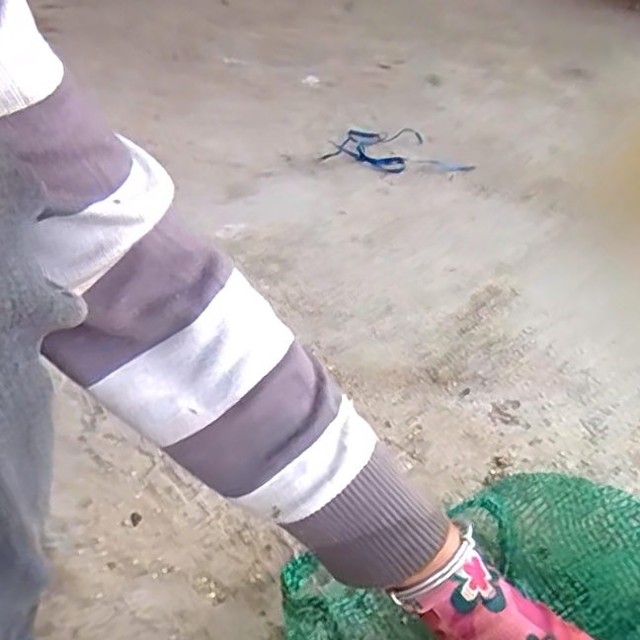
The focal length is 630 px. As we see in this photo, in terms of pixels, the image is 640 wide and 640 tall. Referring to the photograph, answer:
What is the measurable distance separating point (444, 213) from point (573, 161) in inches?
14.78

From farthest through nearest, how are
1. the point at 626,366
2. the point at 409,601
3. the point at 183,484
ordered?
the point at 626,366 > the point at 183,484 > the point at 409,601

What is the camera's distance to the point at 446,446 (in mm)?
662

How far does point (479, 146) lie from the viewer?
1.444 meters

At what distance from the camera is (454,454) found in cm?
65.3

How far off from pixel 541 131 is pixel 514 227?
0.491 metres

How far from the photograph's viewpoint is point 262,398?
29.1 cm

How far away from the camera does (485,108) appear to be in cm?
165.0

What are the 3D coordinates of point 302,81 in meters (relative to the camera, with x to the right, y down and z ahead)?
(-0.045, -0.615, 1.616)

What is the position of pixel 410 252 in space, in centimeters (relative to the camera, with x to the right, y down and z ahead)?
(14.6, -10.9, 101.0)

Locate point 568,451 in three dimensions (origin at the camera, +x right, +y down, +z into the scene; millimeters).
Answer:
(270, 143, 681)

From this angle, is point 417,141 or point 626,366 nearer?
point 626,366

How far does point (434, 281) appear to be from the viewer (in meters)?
0.934

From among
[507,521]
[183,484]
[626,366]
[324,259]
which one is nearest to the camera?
[507,521]

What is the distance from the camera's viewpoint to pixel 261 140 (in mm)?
1418

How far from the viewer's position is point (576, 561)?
19.81 inches

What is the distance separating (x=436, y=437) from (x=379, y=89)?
1.386 meters

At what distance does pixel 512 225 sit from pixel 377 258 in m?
0.265

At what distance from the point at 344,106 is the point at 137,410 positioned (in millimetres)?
1323

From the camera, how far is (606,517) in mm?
509

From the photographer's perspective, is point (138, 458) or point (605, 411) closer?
point (138, 458)

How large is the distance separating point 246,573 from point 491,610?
253mm

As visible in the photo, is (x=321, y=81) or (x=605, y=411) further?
(x=321, y=81)
